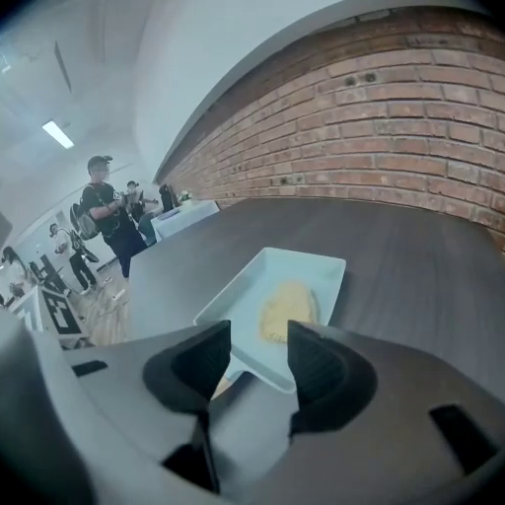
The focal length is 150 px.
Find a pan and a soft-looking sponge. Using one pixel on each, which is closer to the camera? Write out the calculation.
Pan: pixel (313, 276), depth ≈ 24.9 cm
Soft-looking sponge: pixel (287, 308), depth ≈ 19.7 cm
Comparison: 19.7 < 24.9
Answer: soft-looking sponge
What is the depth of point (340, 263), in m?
0.220
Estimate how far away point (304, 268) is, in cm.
25.9
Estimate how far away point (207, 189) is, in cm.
139.2
